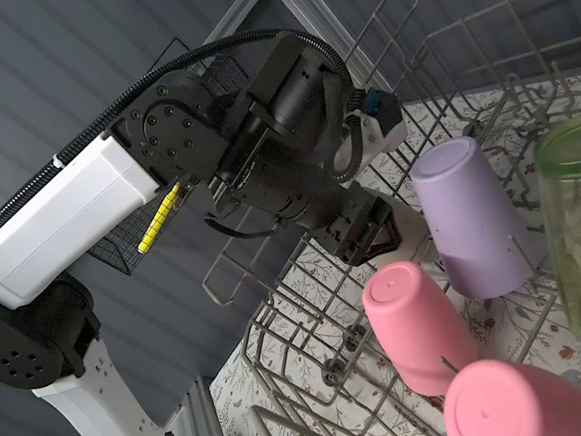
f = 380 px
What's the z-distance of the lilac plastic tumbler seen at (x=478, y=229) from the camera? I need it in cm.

Looks like 32.3 cm.

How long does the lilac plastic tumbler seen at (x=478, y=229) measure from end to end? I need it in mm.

I'd guess 140 mm.

